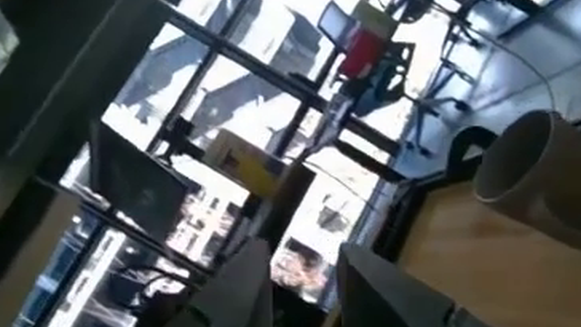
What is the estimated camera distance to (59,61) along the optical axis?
8.928 ft

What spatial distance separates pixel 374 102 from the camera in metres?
2.76

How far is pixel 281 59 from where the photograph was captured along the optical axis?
3.29 meters

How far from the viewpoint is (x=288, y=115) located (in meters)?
3.25

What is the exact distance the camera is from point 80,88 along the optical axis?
277.1 centimetres

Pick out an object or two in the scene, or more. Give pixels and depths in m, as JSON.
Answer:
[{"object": "purple cup", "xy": [556, 179], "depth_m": 0.381}]

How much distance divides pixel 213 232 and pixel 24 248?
95.9 centimetres

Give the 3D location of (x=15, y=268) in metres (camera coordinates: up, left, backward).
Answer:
(-0.522, 1.366, -2.467)

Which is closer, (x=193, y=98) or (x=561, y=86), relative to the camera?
(x=561, y=86)

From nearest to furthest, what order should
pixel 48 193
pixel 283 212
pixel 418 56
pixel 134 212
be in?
pixel 283 212, pixel 134 212, pixel 48 193, pixel 418 56

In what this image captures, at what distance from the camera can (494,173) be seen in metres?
0.45

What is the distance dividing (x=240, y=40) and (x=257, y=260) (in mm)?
3286

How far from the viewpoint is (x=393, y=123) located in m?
3.46

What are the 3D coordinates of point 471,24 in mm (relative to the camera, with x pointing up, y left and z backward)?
(906, -1175, -3457)

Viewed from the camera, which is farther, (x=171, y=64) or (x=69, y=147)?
(x=171, y=64)

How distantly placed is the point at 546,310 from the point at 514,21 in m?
3.29

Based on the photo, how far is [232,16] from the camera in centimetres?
326.2

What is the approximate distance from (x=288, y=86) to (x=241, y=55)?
350 millimetres
